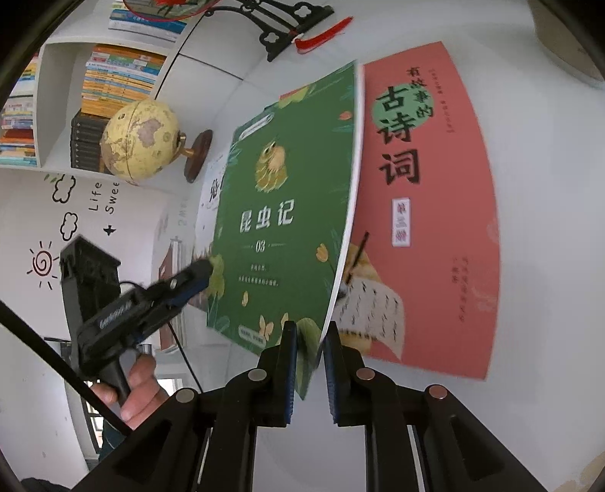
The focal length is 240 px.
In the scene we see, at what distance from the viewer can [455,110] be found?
0.330 feet

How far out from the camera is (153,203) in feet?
5.688

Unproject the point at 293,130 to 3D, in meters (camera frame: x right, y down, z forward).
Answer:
(-0.007, -0.088, 0.165)

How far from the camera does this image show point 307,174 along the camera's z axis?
0.146 metres

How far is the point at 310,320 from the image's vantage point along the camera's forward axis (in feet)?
0.396

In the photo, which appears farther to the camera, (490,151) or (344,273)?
(344,273)

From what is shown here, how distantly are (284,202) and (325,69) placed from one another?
18.4 centimetres

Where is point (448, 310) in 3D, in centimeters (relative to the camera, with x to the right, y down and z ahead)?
(6.9, 2.9, 9.2)

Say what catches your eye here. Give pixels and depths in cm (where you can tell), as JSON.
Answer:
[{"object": "salmon-red book", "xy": [429, 211], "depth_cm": 10.8}, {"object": "green book", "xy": [280, 219], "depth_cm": 15.7}, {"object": "white desk", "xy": [532, 188]}]

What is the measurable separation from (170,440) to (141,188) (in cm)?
222.5

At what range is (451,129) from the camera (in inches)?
4.03

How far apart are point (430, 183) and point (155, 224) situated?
2.052 m

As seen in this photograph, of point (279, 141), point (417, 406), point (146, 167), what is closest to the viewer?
point (417, 406)

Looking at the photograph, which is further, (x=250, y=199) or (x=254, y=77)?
(x=254, y=77)

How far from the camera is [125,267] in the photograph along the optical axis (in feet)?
4.601

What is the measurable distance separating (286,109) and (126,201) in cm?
202.3

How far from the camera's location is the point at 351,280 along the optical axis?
5.28 inches

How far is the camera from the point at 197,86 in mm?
415
